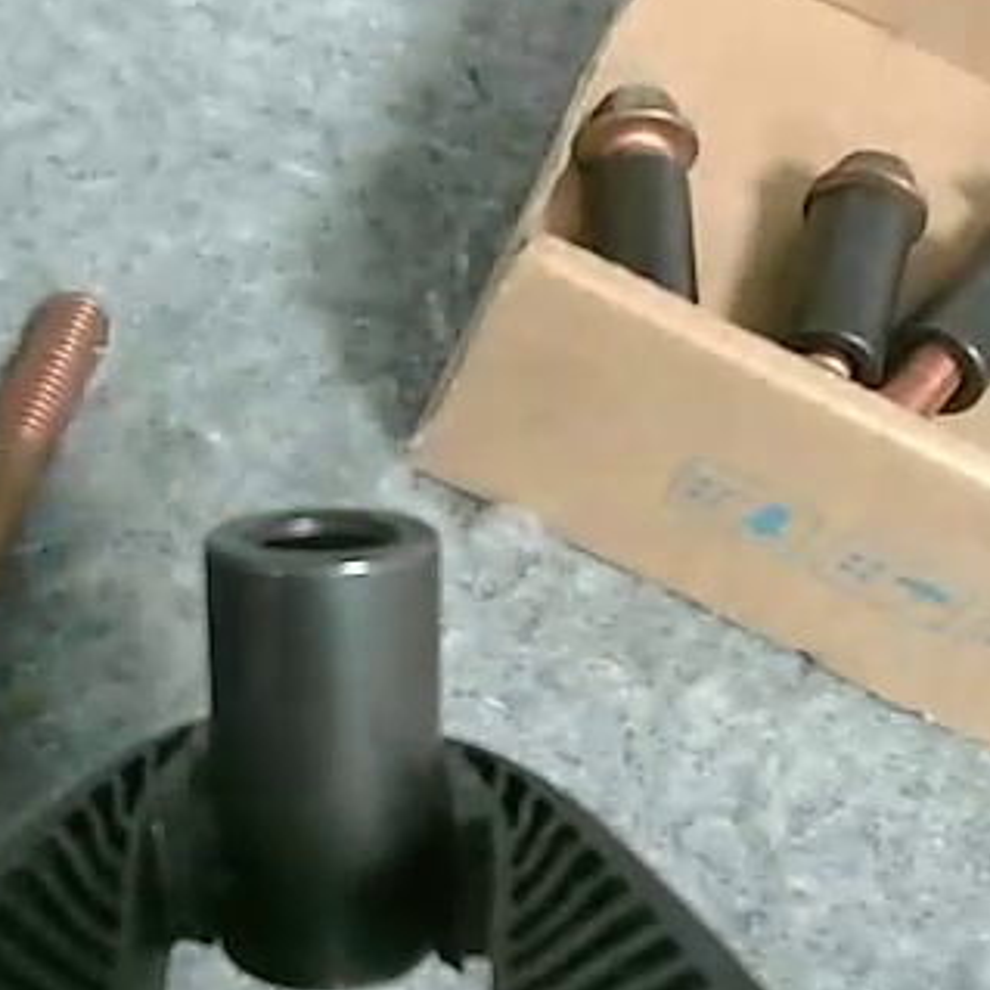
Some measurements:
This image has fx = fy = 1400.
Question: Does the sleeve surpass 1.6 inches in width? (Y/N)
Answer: N

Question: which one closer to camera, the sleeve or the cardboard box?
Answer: It's the sleeve.

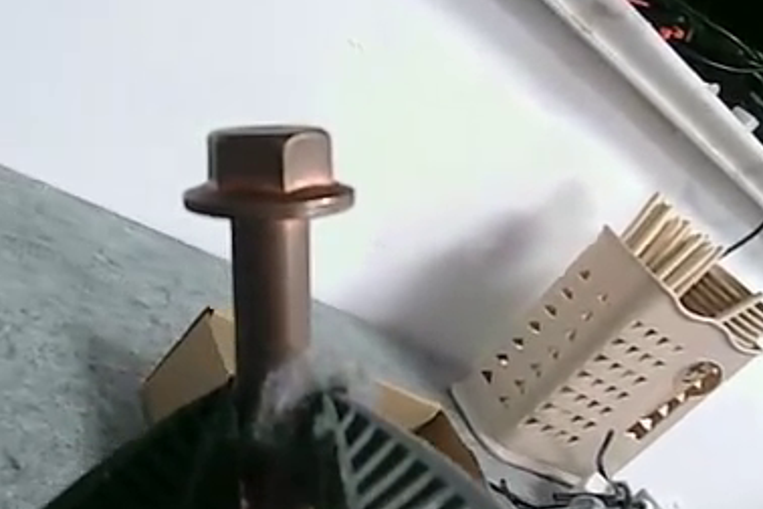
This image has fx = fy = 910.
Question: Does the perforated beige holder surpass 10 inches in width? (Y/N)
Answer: N

